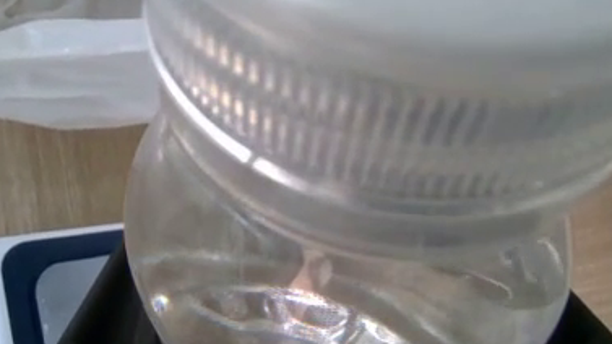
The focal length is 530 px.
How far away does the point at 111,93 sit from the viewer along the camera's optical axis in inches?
10.70

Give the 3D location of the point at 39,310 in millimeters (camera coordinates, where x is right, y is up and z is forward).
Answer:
(-111, -57, 207)

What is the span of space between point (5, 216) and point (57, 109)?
63mm

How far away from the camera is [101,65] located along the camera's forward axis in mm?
247

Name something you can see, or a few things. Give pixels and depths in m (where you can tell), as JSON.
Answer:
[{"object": "bottle", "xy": [344, 172]}, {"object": "scanner", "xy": [13, 333], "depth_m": 0.198}]

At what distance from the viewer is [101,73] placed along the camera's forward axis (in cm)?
25.4

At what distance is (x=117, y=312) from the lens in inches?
3.29

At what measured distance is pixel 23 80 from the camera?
0.790 feet

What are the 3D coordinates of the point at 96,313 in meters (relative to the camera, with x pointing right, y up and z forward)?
(-0.034, -0.023, 0.082)

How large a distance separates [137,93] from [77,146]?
0.063 metres

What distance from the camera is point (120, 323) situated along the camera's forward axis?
8.2 centimetres

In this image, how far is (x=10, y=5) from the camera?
303 millimetres

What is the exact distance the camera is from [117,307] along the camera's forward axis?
84 mm
